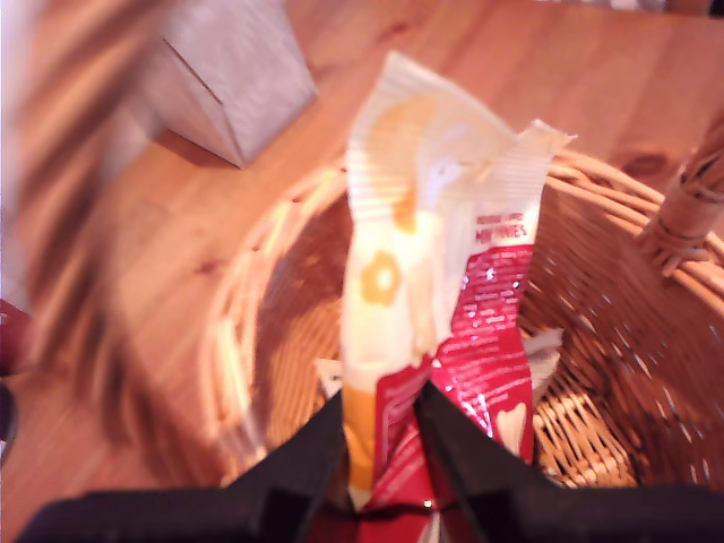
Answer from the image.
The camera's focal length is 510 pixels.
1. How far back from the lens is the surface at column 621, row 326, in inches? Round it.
~8 inches
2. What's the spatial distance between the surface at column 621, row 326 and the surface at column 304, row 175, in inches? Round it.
~10 inches
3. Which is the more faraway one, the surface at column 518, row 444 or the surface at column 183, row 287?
the surface at column 183, row 287
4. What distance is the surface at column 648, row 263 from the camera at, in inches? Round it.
~7 inches
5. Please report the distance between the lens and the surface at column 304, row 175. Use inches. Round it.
~16 inches
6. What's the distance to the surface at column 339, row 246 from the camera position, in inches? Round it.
~9 inches
